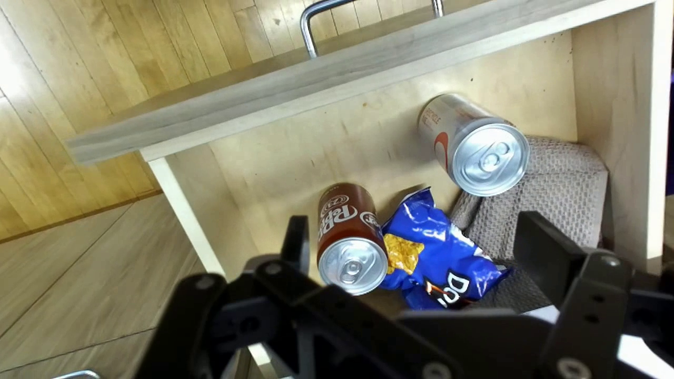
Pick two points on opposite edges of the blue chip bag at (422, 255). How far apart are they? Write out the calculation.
Real size ≈ 11.1 cm
Edges: (388, 220), (467, 303)
Apparent size = √((467 − 388)² + (303 − 220)²) = 115 px
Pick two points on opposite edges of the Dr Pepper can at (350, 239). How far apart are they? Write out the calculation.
Real size ≈ 5.1 cm
Edges: (318, 239), (383, 239)
Apparent size = 383 − 318 = 65 px
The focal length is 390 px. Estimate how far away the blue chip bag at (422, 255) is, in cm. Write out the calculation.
Distance = focal length × real size ÷ apparent size = 390 × 11.1 ÷ 115 = 37.6 cm
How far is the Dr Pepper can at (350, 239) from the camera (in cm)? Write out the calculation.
Distance = focal length × real size ÷ apparent size = 390 × 5.1 ÷ 65 = 30.6 cm
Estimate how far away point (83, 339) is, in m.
0.527
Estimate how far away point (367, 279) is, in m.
0.295
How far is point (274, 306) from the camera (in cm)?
10.9
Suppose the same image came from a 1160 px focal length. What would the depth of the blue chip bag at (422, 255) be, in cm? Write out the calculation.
Distance = focal length × real size ÷ apparent size = 1160 × 11.1 ÷ 115 = 112.0 cm
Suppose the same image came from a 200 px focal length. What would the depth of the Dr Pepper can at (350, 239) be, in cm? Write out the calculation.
Distance = focal length × real size ÷ apparent size = 200 × 5.1 ÷ 65 = 15.7 cm
